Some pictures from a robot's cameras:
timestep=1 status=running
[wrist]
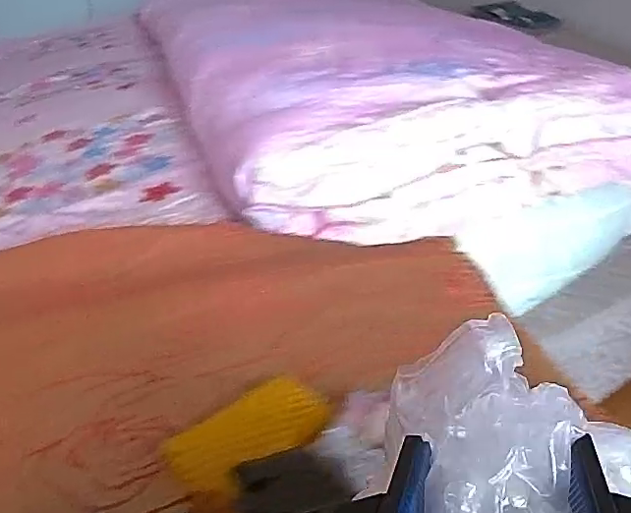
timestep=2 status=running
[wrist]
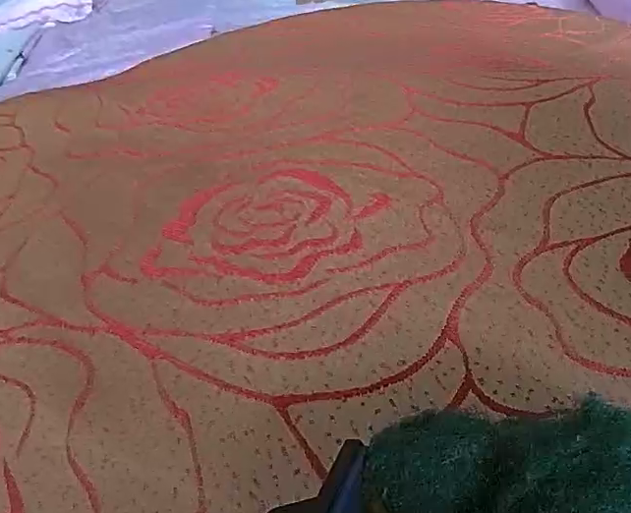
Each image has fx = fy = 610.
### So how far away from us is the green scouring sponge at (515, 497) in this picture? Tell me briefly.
The green scouring sponge at (515, 497) sits about 3.4 inches away.

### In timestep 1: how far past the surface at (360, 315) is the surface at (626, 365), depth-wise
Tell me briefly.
Something like 24.1 inches.

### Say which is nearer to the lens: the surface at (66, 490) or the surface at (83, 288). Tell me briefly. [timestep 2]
The nearer one is the surface at (66, 490).

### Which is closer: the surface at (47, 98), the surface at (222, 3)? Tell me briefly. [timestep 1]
The closer one is the surface at (47, 98).

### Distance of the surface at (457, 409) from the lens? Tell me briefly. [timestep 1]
The depth is 4.7 inches.

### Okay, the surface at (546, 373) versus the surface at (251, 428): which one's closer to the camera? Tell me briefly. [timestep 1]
The surface at (251, 428), it seems.

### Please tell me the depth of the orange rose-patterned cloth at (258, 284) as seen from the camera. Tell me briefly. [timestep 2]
7.0 inches, roughly.

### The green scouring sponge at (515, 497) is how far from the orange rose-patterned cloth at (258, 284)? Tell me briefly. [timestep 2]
roughly 4.2 inches

